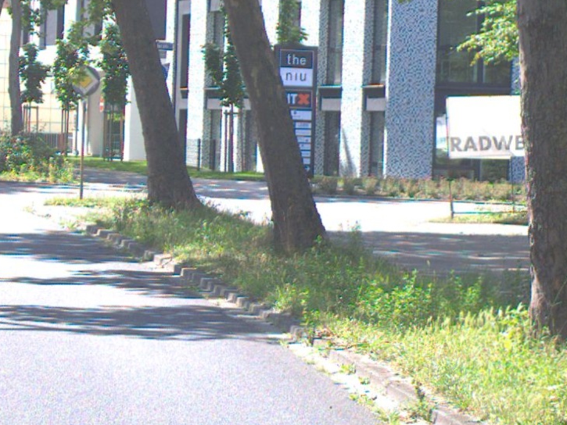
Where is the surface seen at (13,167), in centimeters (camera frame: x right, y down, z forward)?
(-732, -120, 7242)

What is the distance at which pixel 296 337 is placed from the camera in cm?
2011

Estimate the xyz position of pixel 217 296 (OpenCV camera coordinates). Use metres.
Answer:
(-0.62, 0.79, 25.17)

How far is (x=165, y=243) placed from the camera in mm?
35157

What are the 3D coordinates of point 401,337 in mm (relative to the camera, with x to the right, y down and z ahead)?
(813, 854, 18544)

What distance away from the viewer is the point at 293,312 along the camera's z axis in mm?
21948

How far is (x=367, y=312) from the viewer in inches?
808

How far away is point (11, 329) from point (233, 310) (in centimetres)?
352

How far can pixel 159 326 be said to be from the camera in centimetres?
2126

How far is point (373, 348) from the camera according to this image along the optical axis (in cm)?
1829

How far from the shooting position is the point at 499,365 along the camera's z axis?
15.4 m

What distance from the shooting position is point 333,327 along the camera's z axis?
1893cm

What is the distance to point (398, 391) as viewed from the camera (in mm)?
16041
